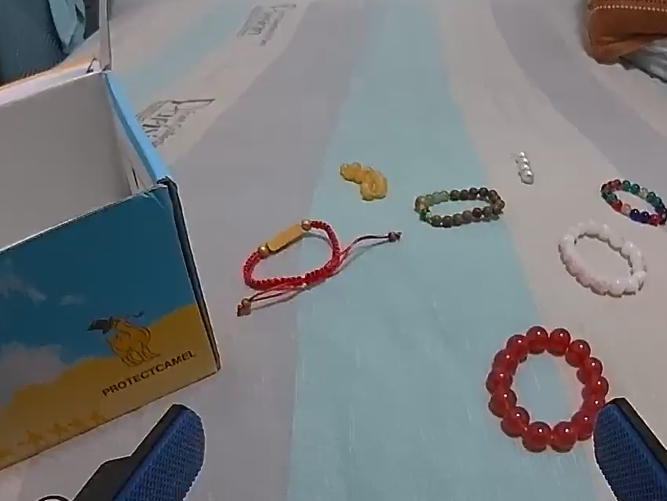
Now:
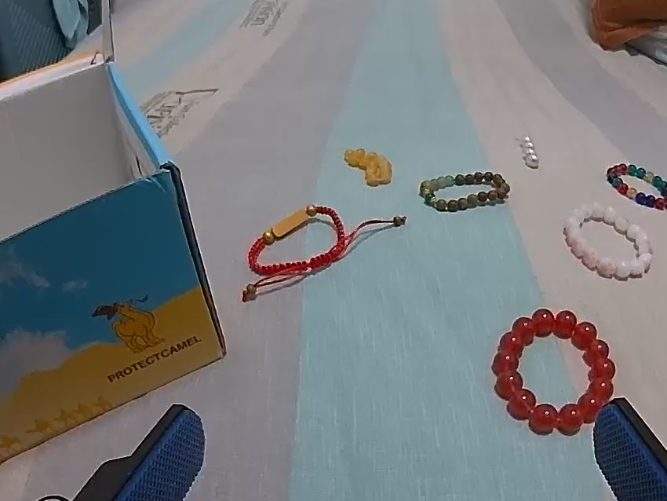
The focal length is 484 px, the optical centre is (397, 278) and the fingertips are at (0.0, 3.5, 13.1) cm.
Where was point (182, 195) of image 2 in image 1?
[179, 210]
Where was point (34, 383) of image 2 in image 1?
[28, 396]
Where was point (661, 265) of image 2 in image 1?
[655, 282]
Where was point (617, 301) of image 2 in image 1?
[611, 318]
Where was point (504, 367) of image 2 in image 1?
[499, 385]
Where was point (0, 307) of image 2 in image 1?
out of view
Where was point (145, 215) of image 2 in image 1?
[142, 230]
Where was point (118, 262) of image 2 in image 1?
[114, 278]
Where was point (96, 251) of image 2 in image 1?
[93, 267]
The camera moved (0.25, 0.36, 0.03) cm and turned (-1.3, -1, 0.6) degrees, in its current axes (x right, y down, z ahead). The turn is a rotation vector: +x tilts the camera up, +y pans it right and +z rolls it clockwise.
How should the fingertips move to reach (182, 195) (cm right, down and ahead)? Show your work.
In image 1: (179, 210)
Lens distortion: too large to triangulate
Depth by eye: about 18.5 cm
Right of the camera: about -9.0 cm
Down from the camera: about -3.4 cm
From the fingertips = (right, down, depth) - fingertips = (-9.0, -3.4, 18.5) - (0.0, 3.5, 13.1) = (-9.0, -6.9, 5.4) cm
Is that point where the fingertips would close? no
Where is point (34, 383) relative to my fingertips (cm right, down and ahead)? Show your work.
In image 1: (28, 396)
Lens distortion: too large to triangulate
Depth by eye: about 17.6 cm
Right of the camera: about -17.1 cm
Down from the camera: about 5.0 cm
From the fingertips = (right, down, depth) - fingertips = (-17.1, 5.0, 17.6) - (0.0, 3.5, 13.1) = (-17.1, 1.5, 4.5) cm
Is that point where the fingertips would close? no
